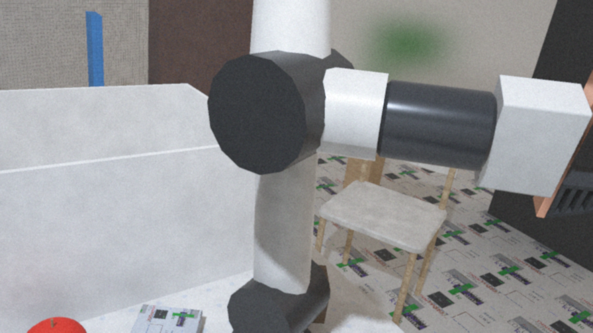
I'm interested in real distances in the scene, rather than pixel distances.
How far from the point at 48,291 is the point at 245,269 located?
282 mm

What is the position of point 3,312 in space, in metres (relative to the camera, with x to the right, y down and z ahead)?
(-0.334, 0.167, 0.543)

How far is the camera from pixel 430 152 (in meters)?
0.324

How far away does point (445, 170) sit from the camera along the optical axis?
2006 millimetres

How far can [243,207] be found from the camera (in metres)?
0.693

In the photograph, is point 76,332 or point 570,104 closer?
point 570,104

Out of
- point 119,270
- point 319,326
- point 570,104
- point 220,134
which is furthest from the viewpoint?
point 319,326

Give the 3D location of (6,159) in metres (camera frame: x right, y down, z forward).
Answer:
(-0.459, -0.011, 0.755)

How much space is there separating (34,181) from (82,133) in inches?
12.67

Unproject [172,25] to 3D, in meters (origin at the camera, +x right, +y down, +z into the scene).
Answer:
(-0.625, -0.711, 2.399)

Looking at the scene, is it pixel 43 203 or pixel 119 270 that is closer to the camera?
pixel 43 203

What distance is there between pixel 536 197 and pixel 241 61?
246mm

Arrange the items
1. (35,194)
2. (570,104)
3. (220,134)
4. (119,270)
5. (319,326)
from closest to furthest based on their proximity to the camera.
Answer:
(570,104) < (220,134) < (35,194) < (119,270) < (319,326)

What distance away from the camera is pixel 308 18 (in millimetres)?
351

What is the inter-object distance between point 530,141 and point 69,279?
1.722 feet

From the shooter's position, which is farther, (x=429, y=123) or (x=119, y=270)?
(x=119, y=270)

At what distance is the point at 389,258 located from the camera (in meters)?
2.496

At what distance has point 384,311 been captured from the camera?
2095mm

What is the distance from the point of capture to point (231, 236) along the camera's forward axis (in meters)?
0.702

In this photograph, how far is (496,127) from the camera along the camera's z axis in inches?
12.22

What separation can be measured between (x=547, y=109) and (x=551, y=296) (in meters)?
2.446

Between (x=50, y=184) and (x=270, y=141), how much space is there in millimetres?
317

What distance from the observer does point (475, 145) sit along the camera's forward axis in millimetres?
313
